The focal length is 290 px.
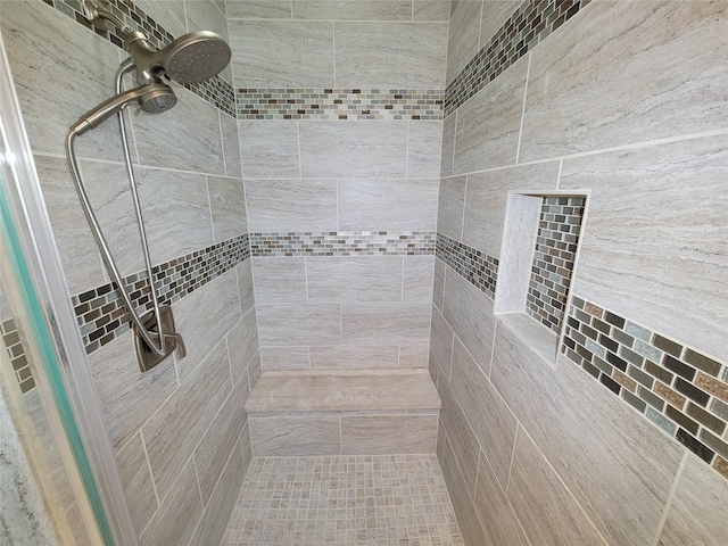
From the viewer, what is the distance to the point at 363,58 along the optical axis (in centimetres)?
141

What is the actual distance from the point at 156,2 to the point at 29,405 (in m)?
1.16

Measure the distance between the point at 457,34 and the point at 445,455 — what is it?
2034 millimetres

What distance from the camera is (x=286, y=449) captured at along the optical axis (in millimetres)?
1652

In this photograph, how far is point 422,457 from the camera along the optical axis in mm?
1664

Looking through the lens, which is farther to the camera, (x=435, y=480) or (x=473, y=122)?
(x=435, y=480)

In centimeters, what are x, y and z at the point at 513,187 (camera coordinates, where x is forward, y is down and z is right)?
(86, -26, 45)

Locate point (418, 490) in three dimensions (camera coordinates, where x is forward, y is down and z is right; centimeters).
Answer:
(149, 113, 28)

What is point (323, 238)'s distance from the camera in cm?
161

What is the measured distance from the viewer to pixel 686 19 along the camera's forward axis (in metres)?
0.40

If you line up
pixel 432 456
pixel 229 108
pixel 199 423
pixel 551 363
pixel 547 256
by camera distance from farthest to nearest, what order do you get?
pixel 432 456 > pixel 229 108 > pixel 199 423 > pixel 547 256 > pixel 551 363

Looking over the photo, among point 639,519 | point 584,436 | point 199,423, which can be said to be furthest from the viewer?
point 199,423

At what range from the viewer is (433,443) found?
1.66 m

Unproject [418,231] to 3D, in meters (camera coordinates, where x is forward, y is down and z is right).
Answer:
(1.63, -0.23, 0.31)

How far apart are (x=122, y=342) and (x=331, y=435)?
4.04 feet

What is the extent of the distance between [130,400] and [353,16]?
1.77 metres

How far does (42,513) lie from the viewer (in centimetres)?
47

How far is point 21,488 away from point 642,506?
0.98 meters

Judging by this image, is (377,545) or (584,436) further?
(377,545)

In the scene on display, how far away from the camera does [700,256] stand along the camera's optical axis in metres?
0.39

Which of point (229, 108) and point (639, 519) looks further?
point (229, 108)

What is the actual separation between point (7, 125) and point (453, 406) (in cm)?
160

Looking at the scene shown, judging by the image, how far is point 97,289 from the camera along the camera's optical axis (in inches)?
26.5
